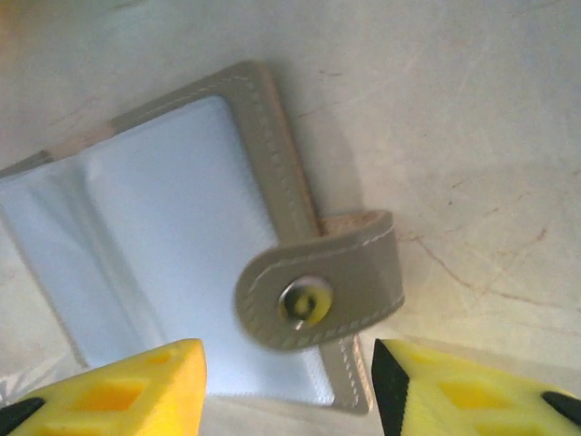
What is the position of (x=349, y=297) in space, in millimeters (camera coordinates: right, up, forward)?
(12, -16, 73)

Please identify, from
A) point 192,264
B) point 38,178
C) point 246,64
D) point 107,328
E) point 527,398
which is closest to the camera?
point 527,398

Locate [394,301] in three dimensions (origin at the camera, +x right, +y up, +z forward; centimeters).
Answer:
(2.2, -1.8, 8.0)

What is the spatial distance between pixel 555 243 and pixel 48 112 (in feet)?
0.516

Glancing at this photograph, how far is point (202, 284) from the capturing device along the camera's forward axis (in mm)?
111

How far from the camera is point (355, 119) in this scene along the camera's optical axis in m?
0.080

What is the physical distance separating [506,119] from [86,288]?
15.6 centimetres

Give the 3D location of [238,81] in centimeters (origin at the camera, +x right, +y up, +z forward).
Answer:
(-1.3, 3.3, 8.8)

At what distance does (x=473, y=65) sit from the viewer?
0.066m

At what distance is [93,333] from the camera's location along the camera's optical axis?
0.535ft

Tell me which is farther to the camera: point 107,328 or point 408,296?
point 107,328

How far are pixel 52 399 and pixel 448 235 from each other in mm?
83

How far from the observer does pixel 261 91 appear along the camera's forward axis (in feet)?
0.279

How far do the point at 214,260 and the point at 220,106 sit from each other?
0.042 metres

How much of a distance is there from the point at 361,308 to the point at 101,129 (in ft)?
0.335

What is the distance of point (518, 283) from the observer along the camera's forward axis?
7.7 cm

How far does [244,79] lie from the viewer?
0.087 m

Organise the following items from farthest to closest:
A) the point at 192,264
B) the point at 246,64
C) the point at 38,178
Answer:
the point at 38,178, the point at 192,264, the point at 246,64

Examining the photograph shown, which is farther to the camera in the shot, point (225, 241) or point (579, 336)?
point (225, 241)

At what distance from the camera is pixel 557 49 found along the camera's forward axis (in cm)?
6.0

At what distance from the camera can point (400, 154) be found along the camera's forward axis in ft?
0.257

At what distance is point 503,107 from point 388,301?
1.70 inches
